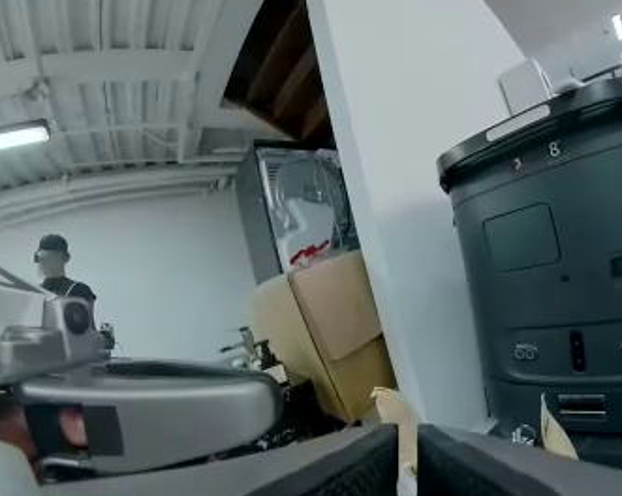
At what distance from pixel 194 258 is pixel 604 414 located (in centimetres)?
354.4

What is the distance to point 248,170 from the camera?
175.6cm

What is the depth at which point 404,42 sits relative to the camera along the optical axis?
0.999 metres

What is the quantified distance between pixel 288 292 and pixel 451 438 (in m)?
0.705

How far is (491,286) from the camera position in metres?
0.529

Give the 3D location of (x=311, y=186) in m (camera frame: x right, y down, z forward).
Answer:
(-0.007, -0.360, 1.719)

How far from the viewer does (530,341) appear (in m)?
0.446

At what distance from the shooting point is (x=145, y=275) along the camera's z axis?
3.082 metres

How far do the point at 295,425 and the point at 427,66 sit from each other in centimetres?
139.0

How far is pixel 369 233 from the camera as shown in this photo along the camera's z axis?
0.767 m

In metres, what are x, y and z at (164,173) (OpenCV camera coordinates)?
(-1.591, -0.795, 3.102)

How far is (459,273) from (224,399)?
871mm

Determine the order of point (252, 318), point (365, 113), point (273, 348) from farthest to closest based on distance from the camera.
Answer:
point (252, 318) > point (273, 348) > point (365, 113)

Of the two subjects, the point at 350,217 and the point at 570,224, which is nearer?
the point at 570,224

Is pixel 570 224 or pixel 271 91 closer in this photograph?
pixel 570 224

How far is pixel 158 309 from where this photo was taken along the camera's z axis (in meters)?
3.049

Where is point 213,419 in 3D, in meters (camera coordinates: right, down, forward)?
(-0.041, 0.064, 0.102)

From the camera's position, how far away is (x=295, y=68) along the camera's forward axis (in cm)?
196.5

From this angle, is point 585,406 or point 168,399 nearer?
point 168,399

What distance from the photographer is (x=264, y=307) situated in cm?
95.6

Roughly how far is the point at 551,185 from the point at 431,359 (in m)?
0.558

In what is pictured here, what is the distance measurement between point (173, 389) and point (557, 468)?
0.129m

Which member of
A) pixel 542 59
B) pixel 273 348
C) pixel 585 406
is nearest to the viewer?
pixel 585 406
